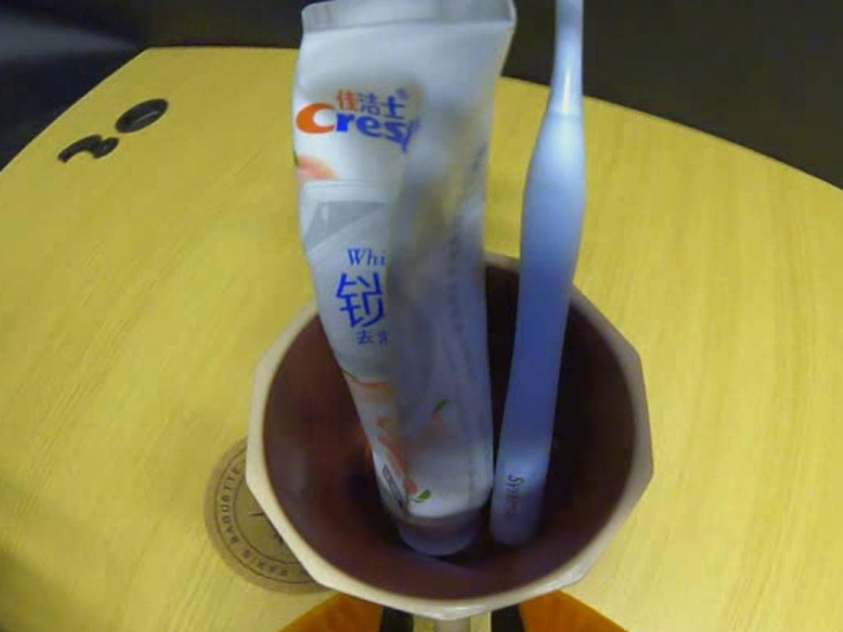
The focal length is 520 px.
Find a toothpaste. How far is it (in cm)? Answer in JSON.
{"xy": [401, 286], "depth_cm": 8.4}
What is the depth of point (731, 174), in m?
0.335
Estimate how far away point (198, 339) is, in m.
0.289
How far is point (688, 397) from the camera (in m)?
0.263
